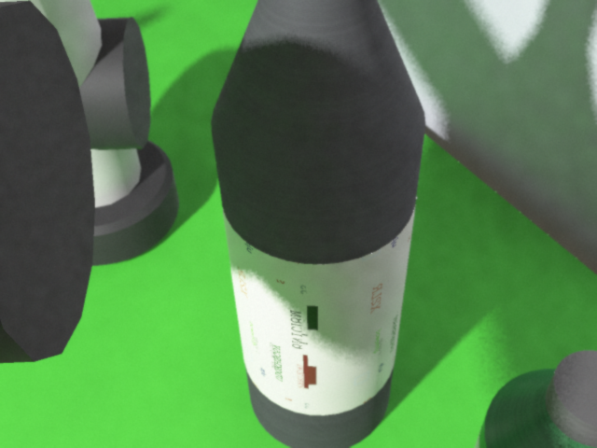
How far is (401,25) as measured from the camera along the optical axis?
53.7cm

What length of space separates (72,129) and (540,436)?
0.622 ft

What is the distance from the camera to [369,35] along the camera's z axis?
21.9 centimetres

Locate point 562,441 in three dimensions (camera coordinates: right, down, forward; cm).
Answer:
(9.1, 7.5, 25.1)

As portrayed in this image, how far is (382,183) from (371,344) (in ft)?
0.315

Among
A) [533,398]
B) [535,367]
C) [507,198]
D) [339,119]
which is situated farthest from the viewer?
[507,198]

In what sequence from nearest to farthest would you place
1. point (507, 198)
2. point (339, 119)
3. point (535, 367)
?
point (339, 119) → point (535, 367) → point (507, 198)

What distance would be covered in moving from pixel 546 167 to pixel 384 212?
25.7 cm

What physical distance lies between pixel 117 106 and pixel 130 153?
0.063 meters

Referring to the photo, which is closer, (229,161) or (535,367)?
(229,161)

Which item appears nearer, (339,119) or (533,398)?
(339,119)

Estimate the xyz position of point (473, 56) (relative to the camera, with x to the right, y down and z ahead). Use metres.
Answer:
(0.116, -0.111, 0.484)

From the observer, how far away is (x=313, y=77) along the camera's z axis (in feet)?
0.715

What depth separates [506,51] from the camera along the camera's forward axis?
455 mm

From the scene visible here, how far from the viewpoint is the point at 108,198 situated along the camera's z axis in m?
0.441

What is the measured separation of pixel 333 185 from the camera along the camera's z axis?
0.232 metres

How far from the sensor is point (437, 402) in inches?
15.24

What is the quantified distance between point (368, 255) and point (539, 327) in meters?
0.198

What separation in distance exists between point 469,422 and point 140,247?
0.724ft

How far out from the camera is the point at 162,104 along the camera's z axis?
1.860 feet

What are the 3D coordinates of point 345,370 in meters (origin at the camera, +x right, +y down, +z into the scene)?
(0.020, 0.063, 0.314)

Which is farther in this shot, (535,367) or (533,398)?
(535,367)

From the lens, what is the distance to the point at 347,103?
222 mm
